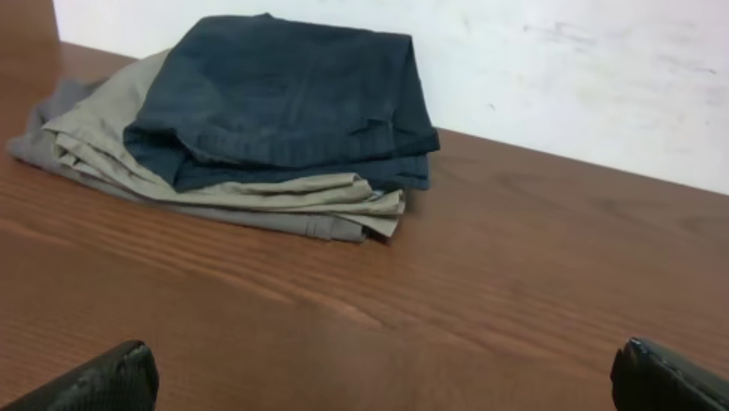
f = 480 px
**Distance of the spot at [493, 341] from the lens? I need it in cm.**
32.4 centimetres

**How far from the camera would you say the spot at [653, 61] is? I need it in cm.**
50.9 centimetres

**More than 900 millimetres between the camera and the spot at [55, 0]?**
No

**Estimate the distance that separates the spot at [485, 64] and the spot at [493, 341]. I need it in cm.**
34.6 centimetres

